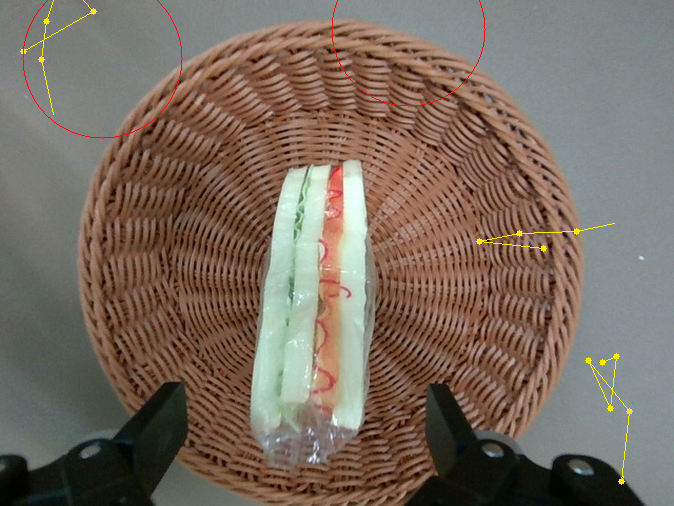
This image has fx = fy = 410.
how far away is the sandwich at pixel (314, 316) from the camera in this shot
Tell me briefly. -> That's 0.187 metres.
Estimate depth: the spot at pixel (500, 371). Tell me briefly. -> The spot at pixel (500, 371) sits about 0.255 metres away.
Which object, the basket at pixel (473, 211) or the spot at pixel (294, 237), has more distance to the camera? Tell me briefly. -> I think the basket at pixel (473, 211).
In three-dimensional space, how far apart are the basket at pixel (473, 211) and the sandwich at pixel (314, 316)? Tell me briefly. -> Around 0.137 metres.
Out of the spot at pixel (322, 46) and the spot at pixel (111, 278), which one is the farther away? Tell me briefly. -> I'd go with the spot at pixel (111, 278).
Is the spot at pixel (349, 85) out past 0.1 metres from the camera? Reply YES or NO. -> YES
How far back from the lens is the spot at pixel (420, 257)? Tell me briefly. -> About 0.270 metres from the camera.
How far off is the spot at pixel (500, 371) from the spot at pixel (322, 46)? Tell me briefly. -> Close to 0.216 metres.
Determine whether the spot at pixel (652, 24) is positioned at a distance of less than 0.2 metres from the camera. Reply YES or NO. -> NO
